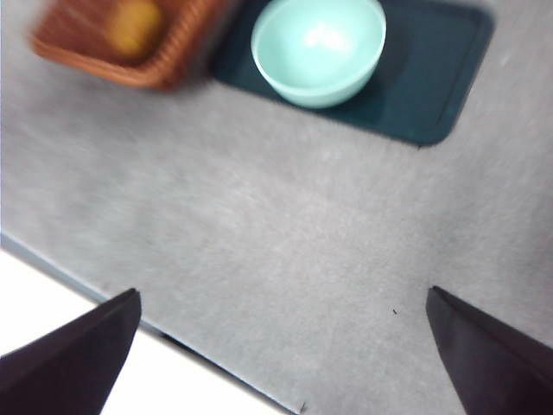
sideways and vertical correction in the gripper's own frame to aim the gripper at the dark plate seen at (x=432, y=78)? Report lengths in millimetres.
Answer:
You'd move 142 millimetres to the right and 51 millimetres up.
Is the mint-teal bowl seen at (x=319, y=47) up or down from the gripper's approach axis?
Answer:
The gripper should go up.
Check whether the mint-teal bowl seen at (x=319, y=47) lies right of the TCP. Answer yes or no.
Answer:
Yes.
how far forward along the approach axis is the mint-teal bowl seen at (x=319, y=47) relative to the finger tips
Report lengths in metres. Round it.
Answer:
Approx. 0.33 metres.
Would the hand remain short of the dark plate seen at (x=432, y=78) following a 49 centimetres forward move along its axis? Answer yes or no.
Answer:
No.
